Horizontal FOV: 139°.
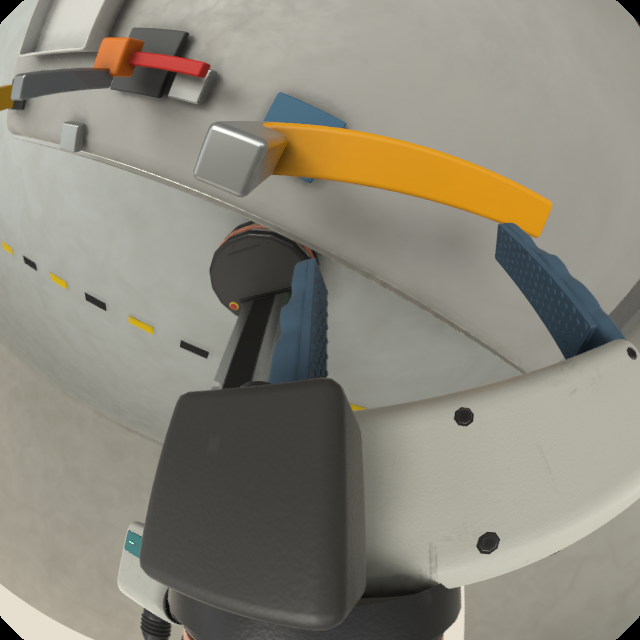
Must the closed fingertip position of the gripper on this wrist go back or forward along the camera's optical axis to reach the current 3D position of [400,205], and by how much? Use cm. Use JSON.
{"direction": "forward", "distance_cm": 18.9}

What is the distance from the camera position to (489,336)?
0.480m

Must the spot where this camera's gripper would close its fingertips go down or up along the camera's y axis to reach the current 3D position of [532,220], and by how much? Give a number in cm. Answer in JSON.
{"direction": "up", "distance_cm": 5.2}

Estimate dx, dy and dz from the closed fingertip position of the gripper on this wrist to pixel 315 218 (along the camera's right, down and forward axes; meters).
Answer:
(-0.008, -0.117, 0.211)

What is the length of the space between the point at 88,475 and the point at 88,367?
2.218 metres

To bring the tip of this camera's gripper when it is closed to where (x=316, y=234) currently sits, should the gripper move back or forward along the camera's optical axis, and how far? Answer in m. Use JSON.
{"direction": "forward", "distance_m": 0.231}

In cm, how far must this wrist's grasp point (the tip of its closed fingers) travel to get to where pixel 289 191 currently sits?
24.1

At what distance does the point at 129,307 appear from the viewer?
1593mm

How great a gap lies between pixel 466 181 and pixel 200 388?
2528 mm

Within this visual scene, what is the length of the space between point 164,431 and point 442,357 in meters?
3.845

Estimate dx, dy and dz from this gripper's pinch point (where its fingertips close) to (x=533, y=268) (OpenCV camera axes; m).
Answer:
(0.089, 0.002, -0.050)

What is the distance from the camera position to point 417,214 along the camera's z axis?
330 mm

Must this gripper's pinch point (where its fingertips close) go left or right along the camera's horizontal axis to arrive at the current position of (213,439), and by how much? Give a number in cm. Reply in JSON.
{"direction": "left", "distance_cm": 1.7}

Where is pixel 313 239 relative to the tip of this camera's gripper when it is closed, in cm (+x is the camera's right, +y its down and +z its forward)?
(-1.1, -9.5, 24.3)

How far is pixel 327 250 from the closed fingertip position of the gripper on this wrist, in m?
0.278

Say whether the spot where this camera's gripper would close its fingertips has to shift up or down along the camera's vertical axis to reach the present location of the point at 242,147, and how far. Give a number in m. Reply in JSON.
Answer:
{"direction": "up", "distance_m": 0.048}

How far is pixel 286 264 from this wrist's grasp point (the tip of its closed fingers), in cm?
95.8

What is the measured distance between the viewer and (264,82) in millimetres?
220

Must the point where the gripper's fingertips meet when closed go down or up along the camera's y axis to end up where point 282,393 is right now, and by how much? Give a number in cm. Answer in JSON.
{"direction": "down", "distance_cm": 3.4}

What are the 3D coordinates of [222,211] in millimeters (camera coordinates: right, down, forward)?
(-473, -526, 1141)
